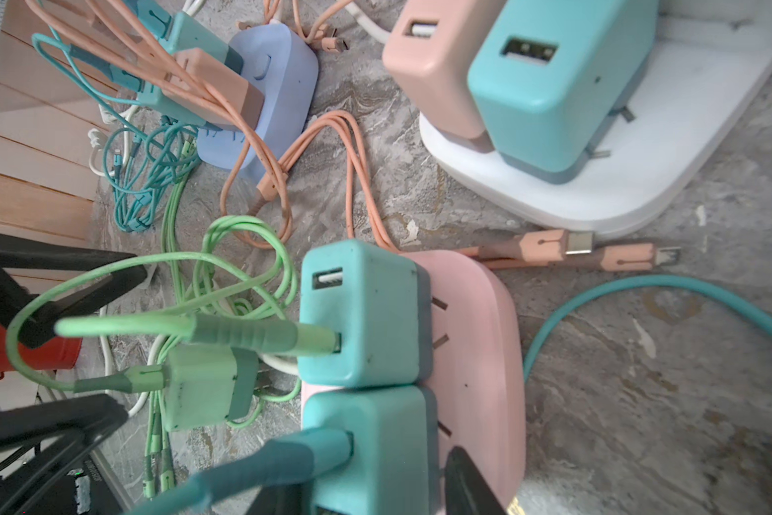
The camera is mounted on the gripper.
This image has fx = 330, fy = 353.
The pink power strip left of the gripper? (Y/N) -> N.
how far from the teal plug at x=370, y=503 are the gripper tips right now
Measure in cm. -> About 1.6 cm.
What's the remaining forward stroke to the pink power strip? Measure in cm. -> Around 2.2 cm to go.
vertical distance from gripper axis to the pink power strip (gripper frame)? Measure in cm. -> Looks like 0.9 cm up.
